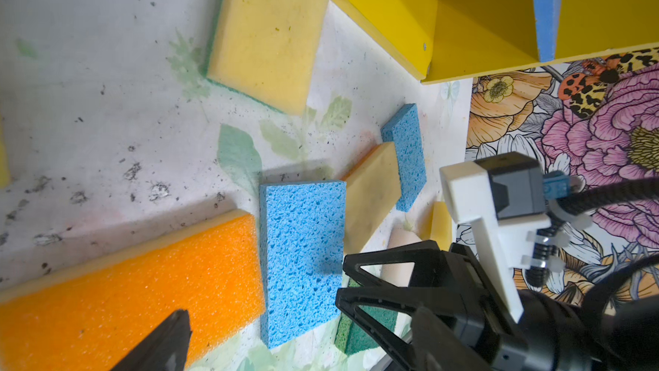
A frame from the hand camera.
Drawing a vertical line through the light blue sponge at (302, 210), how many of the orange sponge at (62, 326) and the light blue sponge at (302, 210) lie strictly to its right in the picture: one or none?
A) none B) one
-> A) none
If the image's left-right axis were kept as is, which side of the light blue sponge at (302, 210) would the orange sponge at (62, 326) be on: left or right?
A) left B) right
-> A) left
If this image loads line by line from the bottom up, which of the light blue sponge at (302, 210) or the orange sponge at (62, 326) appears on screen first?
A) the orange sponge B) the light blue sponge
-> A) the orange sponge
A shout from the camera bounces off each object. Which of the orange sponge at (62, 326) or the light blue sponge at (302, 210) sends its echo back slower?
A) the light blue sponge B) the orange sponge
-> A) the light blue sponge
